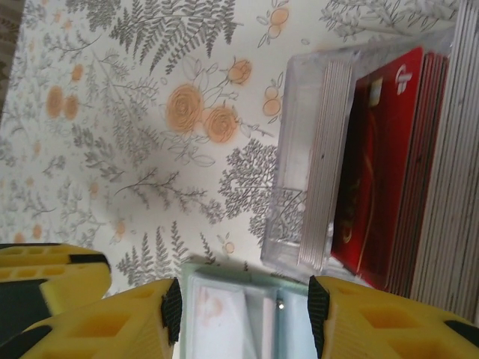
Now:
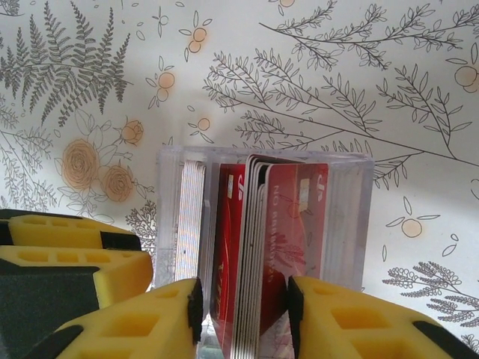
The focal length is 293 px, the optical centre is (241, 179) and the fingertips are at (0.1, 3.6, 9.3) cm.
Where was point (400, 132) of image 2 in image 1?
out of view
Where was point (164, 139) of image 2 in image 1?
[273, 75]
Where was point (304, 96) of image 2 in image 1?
[445, 12]
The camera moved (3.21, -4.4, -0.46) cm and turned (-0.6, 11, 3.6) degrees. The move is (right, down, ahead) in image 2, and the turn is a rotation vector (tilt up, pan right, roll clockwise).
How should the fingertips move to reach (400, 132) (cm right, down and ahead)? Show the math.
Match in image 1: out of view, so can't triangulate
Estimated depth ≈ 14.8 cm
Right of the camera = (x − centre x) × depth ÷ focal length = (400 − 241) × 14.8 ÷ 293 = 8.0 cm
Down from the camera = (y − centre y) × depth ÷ focal length = (132 − 179) × 14.8 ÷ 293 = -2.4 cm
From the fingertips = (right, down, depth) − fingertips = (8.0, -2.4, 14.8) − (0.1, 3.6, 9.3) = (7.9, -6.0, 5.5) cm
Between the fingers? no
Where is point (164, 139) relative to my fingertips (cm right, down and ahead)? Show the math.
Match in image 1: (273, 75)
Lens distortion: small
Corrected for the turn = (273, 75) rotated by (0.6, -11, -3.6) degrees = (210, 72)
Shift in y = 72 − 139 = -67 px
Pixels from centre = 72 − 179 = -107 px
Depth = (focal length × move down − pixels from centre × move ahead) ÷ shift = (293 × (-4.4) − (-107) × (-0.46)) ÷ (-67) = (-1289.2 − 49.22) ÷ (-67) = -1338.42 ÷ (-67) = 20.0 cm
Right of the camera = (x − centre x) × depth ÷ focal length = (164 − 241) × 20.0 ÷ 293 = -5.3 cm
Down from the camera = (y − centre y) × depth ÷ focal length = (139 − 179) × 20.0 ÷ 293 = -2.7 cm
From the fingertips = (right, down, depth) − fingertips = (-5.3, -2.7, 20.0) − (0.1, 3.6, 9.3) = (-5.4, -6.3, 10.7) cm
Between the fingers? no
